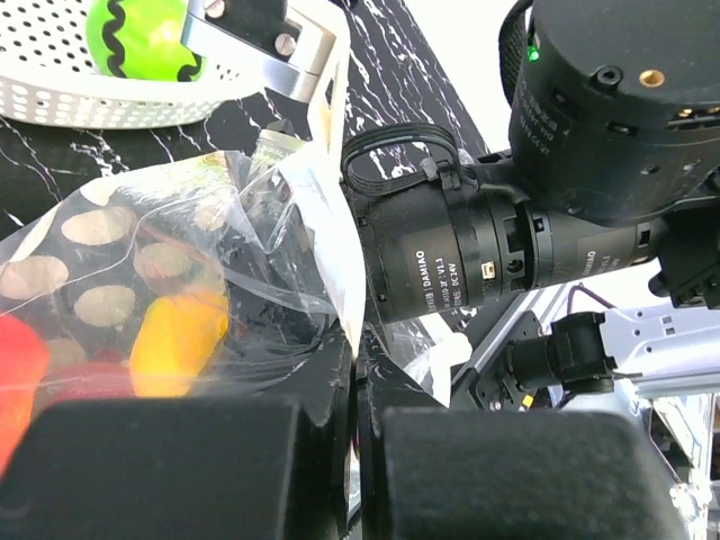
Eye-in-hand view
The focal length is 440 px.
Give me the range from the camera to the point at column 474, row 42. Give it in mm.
715 millimetres from the camera.
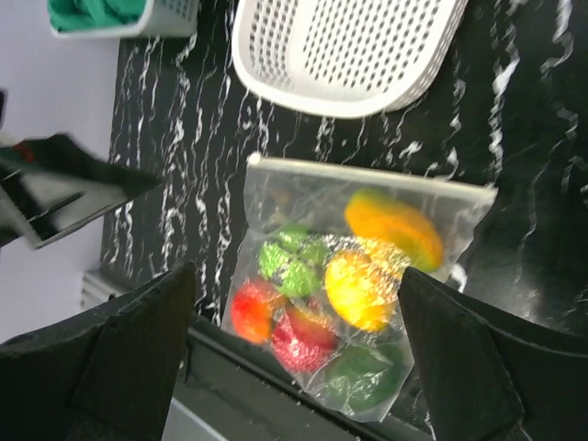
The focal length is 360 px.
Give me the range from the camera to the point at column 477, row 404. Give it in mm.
83 millimetres from the camera.
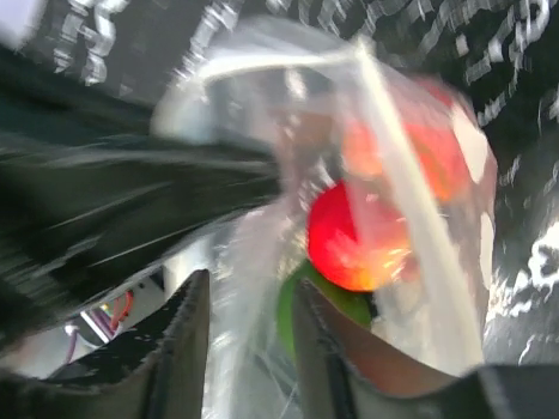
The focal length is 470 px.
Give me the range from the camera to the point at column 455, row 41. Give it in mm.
320 millimetres from the camera.
